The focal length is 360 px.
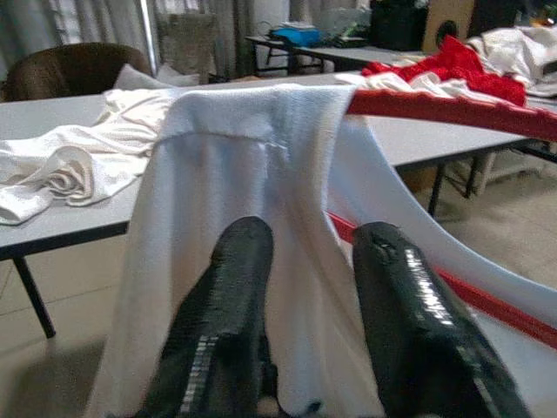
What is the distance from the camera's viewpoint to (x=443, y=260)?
121 millimetres

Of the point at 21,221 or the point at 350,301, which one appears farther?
the point at 21,221

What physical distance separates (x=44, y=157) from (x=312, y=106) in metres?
0.399

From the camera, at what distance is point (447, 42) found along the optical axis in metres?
0.908

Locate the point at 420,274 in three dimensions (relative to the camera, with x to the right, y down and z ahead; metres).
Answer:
(0.027, 0.012, 0.070)

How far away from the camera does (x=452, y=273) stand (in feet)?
0.404

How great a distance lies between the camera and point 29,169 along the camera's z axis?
39.1 cm

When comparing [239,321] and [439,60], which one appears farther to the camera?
[439,60]

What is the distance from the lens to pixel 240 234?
0.092 meters

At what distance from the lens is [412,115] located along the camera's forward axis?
0.101 meters

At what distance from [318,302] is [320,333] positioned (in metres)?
0.013

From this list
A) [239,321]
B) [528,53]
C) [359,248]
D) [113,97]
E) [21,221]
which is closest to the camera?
[239,321]

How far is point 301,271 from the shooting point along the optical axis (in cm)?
11.9

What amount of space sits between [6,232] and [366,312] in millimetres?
384

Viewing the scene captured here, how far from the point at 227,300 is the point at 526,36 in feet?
3.914

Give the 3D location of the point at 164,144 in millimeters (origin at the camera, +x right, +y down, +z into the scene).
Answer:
(-40, -23, 120)

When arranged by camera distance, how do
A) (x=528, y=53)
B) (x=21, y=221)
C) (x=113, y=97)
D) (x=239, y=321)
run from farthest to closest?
(x=528, y=53) > (x=113, y=97) > (x=21, y=221) > (x=239, y=321)

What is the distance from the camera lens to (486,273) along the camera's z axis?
0.401ft

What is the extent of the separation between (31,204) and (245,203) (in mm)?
355

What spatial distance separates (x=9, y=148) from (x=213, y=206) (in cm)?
39.1

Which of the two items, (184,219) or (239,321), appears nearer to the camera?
(239,321)

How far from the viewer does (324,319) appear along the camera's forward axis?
12.0cm

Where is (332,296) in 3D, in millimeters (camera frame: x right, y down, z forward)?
(16, 28, 115)
